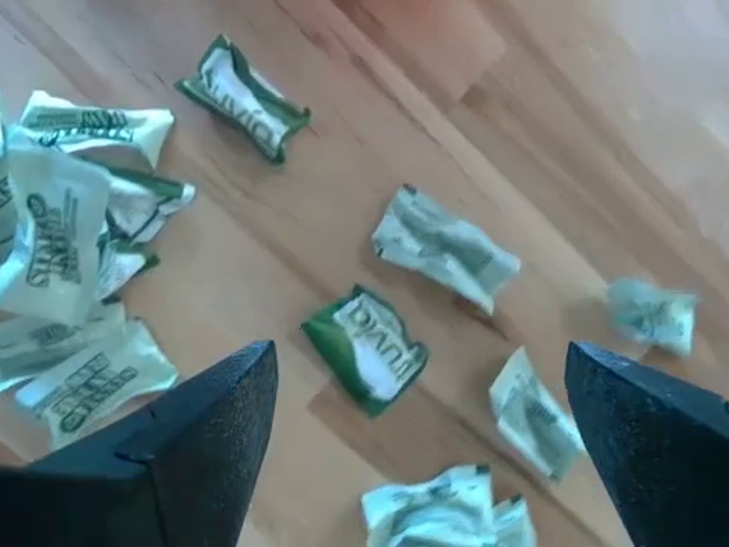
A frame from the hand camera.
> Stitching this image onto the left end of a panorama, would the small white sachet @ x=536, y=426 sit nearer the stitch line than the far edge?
yes
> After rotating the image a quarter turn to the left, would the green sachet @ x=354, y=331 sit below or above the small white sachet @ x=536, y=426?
below
